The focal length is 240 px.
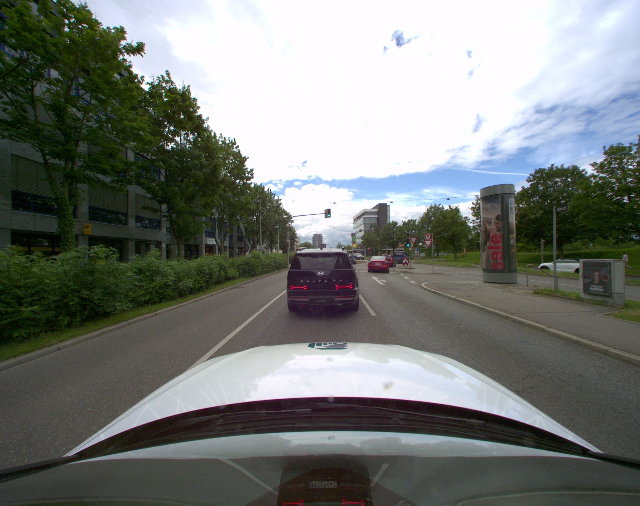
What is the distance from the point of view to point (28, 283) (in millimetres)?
4645

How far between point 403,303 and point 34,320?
820cm

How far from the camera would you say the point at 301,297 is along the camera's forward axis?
5567 millimetres

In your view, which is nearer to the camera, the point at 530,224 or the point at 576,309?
the point at 576,309

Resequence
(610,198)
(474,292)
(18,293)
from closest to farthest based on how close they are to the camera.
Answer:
(18,293), (474,292), (610,198)

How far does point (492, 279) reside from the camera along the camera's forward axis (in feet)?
39.0

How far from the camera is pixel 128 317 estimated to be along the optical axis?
6071 mm

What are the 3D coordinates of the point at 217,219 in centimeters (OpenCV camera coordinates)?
(-1263, -372, 2815)

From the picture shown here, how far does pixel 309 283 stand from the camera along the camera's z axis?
5.47m

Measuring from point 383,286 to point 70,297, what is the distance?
10.0 m

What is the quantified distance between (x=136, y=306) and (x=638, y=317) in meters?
12.4

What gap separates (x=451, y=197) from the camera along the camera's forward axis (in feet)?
122

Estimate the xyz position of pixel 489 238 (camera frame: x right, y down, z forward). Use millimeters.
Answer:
(8279, -673, 12040)

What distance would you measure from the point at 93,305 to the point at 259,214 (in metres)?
35.6

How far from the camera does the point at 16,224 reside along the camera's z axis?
1196 cm

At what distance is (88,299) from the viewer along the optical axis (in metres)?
5.64

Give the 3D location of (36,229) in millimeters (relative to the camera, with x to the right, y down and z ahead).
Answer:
(-15333, -1172, 12764)

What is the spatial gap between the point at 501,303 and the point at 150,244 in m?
31.1

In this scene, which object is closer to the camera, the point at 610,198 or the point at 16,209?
the point at 16,209

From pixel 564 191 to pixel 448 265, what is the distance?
56.4 feet

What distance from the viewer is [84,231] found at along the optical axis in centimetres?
1518

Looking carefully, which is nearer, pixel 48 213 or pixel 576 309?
pixel 576 309

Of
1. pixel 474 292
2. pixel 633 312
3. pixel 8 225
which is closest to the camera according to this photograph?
pixel 633 312
